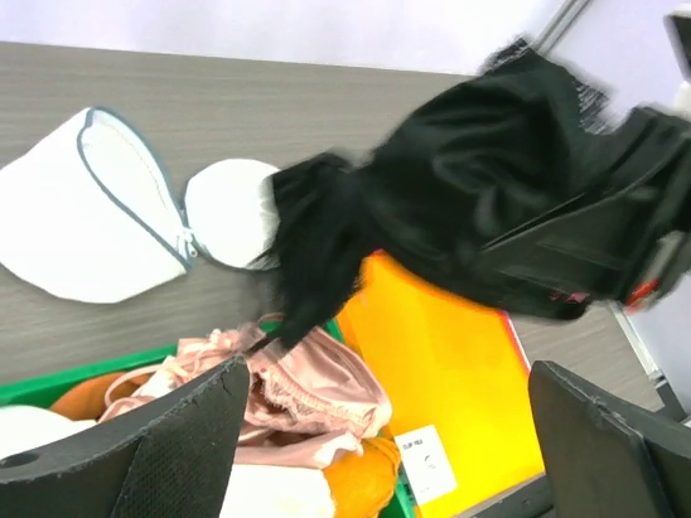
> Starting at the bra near (479, 203) in the picture, which horizontal direction leads toward the pouch near (88, 208), left or right? Return JSON.
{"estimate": "left"}
> Suppose the bra near (479, 203) is pushed on its left side, camera view. Does it slide toward the pouch near (88, 208)? Return JSON.
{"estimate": "no"}
